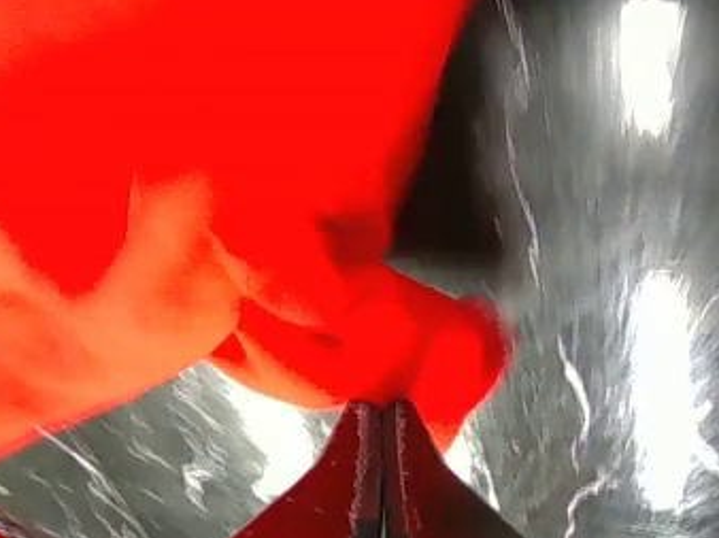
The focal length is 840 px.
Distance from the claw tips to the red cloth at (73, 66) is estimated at 11 centimeters.
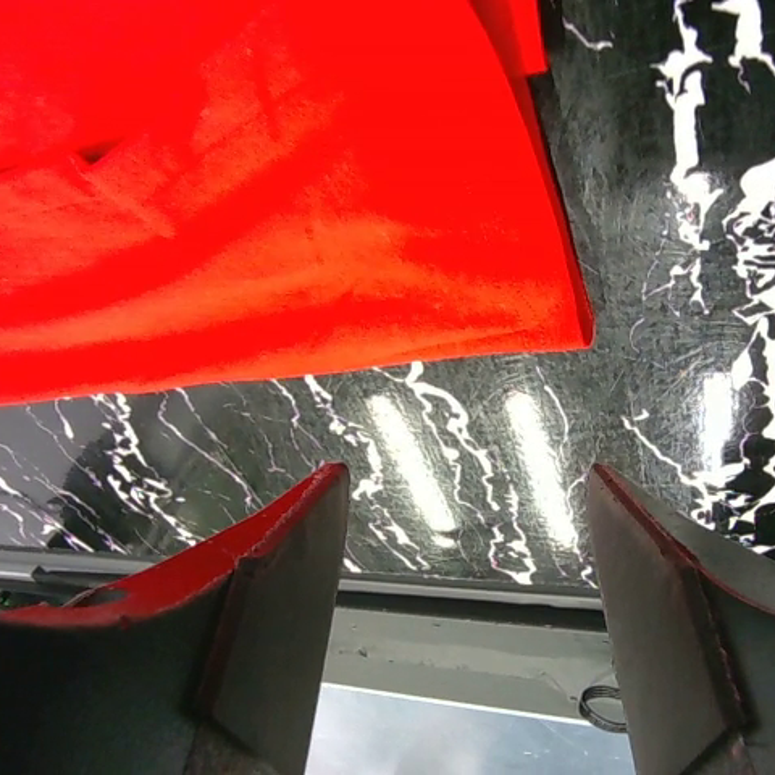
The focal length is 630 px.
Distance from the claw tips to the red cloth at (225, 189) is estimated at 13 centimeters.
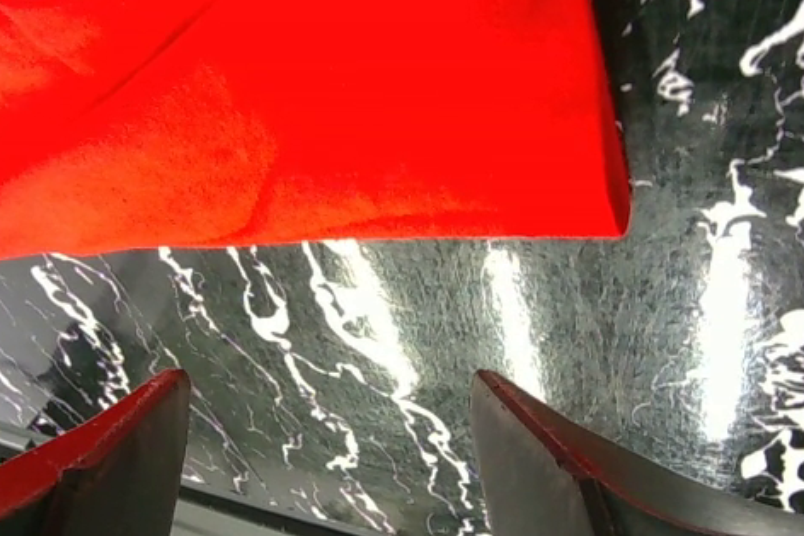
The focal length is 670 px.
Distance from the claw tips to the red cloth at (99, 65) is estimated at 11 centimeters.
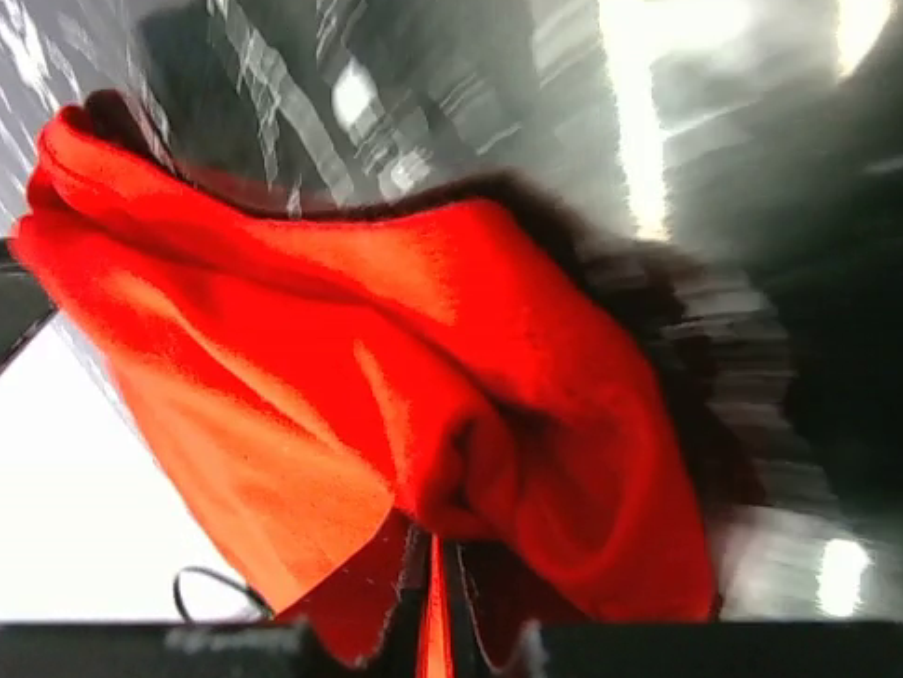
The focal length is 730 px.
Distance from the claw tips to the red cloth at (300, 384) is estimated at 3 centimeters.
